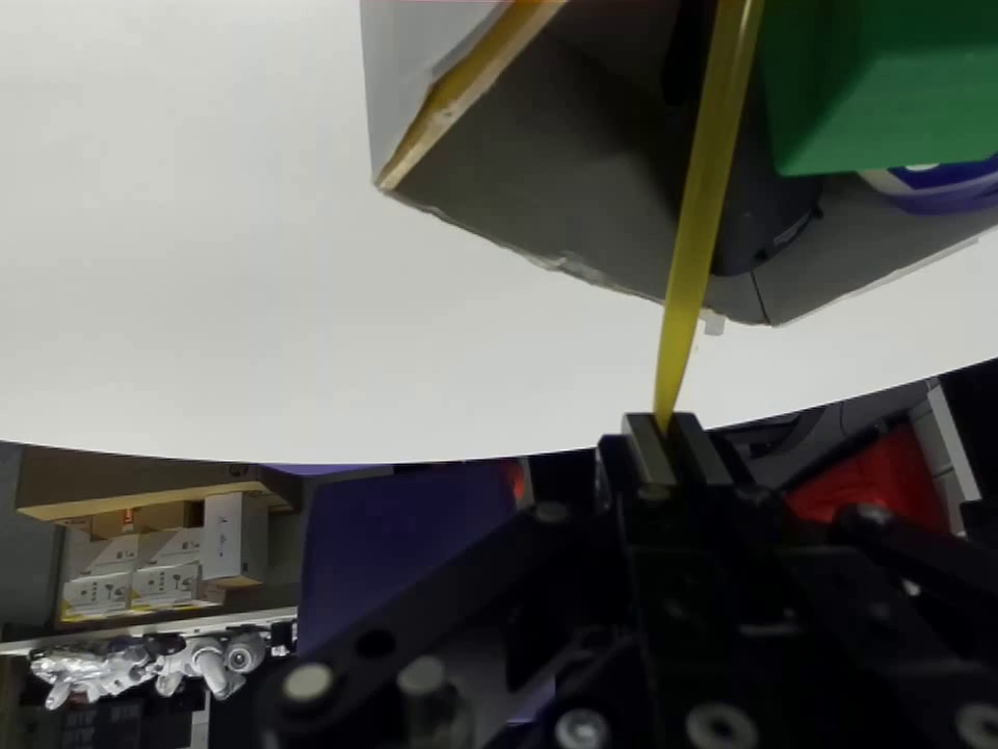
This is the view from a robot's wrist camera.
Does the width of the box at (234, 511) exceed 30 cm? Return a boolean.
false
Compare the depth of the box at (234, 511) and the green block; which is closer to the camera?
Looking at the box at (234, 511) and the green block, what sits nearer the lens is the green block.
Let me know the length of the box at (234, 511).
The physical length of the box at (234, 511) comes to roughly 24.0 cm.
